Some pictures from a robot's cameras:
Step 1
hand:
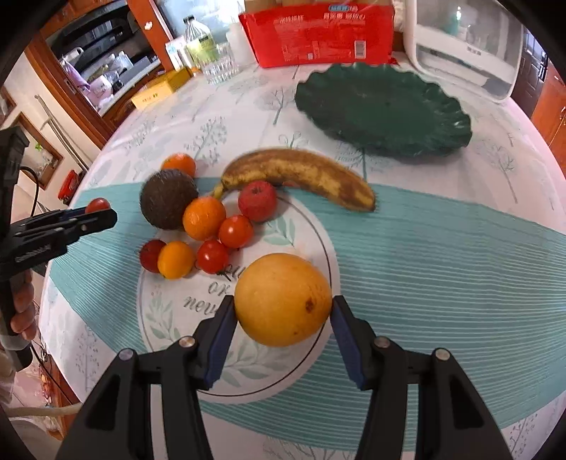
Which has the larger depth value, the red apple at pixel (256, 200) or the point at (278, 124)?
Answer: point at (278, 124)
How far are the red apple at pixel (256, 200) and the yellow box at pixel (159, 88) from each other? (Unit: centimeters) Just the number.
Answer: 56.0
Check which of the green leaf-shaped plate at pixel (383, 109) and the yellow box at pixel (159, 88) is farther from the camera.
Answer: yellow box
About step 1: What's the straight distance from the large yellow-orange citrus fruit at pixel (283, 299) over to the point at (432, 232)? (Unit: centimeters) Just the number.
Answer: 14.6
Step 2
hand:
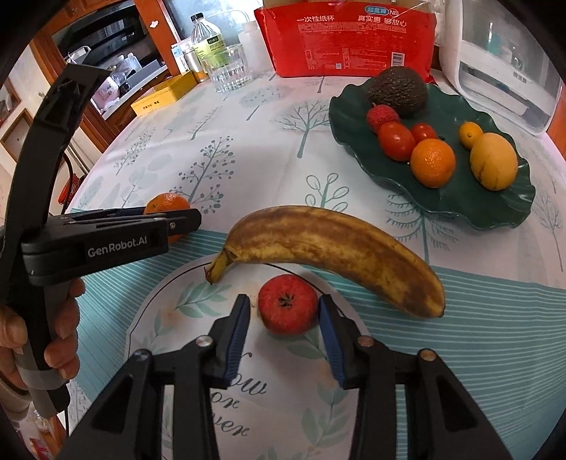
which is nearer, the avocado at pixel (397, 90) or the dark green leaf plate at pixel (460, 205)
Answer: dark green leaf plate
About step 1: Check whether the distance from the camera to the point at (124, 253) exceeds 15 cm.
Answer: Yes.
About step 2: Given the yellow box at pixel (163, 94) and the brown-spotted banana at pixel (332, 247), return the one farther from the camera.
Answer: yellow box
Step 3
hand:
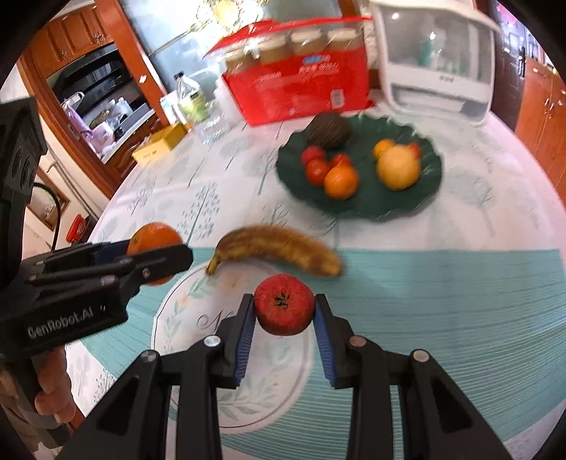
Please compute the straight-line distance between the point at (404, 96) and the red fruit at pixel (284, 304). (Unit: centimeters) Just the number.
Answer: 46.7
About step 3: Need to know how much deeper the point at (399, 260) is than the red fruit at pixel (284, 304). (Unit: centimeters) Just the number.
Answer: 9.2
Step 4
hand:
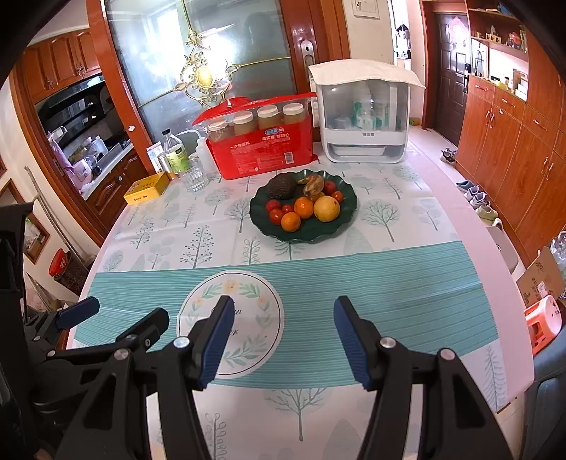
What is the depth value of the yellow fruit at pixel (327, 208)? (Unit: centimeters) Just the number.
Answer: 42.1
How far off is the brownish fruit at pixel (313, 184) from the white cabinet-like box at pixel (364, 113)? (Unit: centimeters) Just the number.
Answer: 28.7
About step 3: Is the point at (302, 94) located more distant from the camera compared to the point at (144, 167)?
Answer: No.
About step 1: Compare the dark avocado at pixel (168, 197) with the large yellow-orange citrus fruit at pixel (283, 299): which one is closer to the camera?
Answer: large yellow-orange citrus fruit
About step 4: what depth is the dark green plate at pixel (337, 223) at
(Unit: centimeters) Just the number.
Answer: 42.5
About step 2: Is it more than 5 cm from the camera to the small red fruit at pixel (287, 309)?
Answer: Yes.
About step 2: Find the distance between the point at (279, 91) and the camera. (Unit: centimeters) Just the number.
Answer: 28.0
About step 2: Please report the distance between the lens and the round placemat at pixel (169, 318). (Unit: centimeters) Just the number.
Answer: 14.6
